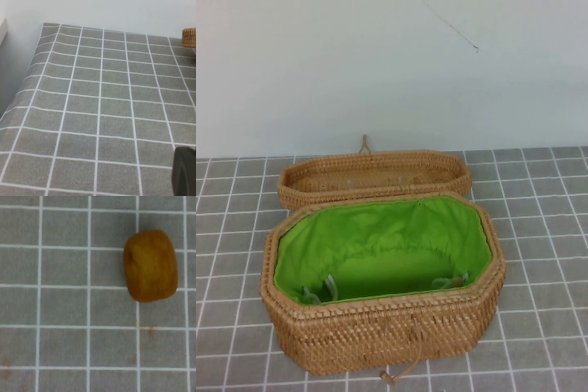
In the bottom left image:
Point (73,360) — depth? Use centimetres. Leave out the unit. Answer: 38.4
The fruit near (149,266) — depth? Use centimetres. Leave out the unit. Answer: 36.1
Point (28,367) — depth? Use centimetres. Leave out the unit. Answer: 37.4
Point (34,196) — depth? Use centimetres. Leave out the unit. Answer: 40.2
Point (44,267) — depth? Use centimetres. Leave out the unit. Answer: 39.6
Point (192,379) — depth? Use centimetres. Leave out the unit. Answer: 40.5
